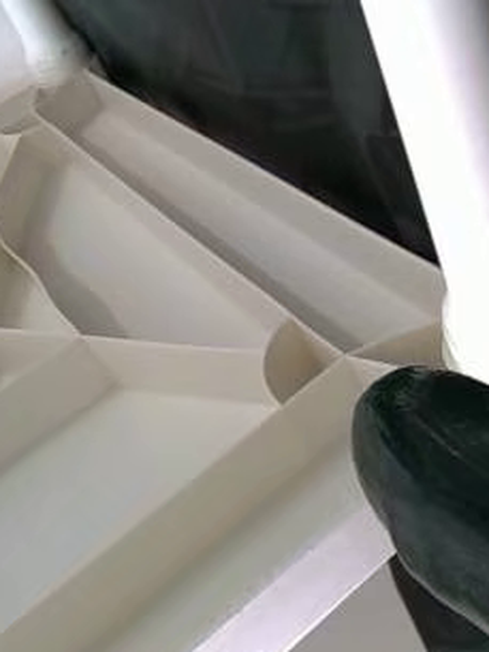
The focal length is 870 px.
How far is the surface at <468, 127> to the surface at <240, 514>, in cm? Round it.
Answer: About 17 cm
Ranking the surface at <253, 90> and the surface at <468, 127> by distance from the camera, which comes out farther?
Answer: The surface at <253, 90>
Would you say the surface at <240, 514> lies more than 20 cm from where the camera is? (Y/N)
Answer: Y
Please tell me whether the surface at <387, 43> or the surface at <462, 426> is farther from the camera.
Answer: The surface at <387, 43>
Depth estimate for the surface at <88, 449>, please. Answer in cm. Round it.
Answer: About 40 cm
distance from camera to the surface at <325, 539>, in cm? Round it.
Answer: About 32 cm
